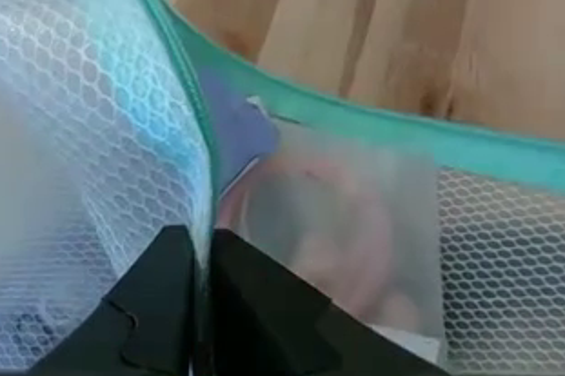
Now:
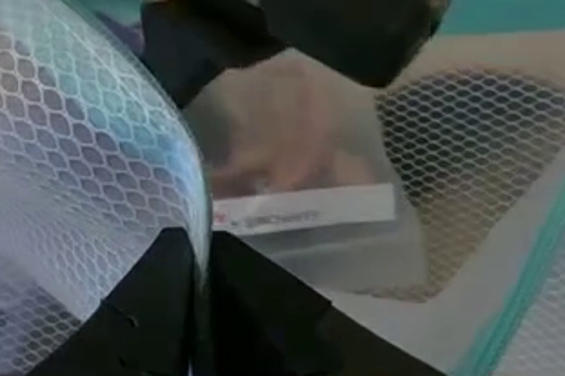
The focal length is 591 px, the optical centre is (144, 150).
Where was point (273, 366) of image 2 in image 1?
on the gripper
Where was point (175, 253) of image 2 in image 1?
on the gripper
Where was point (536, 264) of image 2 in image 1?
out of view
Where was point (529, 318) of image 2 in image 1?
out of view
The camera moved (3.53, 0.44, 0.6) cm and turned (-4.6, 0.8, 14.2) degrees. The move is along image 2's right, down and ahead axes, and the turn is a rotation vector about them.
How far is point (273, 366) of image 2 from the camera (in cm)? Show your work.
Same point in image 1: it moves with the camera, so can't triangulate
Depth ≈ 6.5 cm
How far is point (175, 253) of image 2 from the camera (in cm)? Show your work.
Same point in image 1: it moves with the camera, so can't triangulate
Depth ≈ 9.2 cm
